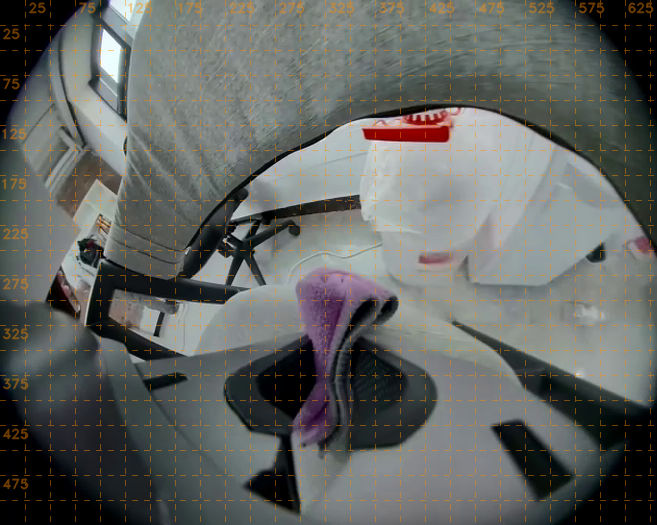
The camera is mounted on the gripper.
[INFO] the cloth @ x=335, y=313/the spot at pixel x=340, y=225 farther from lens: spot at pixel x=340, y=225
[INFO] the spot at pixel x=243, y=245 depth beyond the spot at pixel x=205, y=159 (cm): 74.9
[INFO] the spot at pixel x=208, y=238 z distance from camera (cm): 46.2
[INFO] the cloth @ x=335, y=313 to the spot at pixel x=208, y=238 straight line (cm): 59.3
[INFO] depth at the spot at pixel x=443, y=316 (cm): 44.8
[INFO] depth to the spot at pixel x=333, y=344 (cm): 8.2
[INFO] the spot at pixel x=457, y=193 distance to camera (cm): 20.5
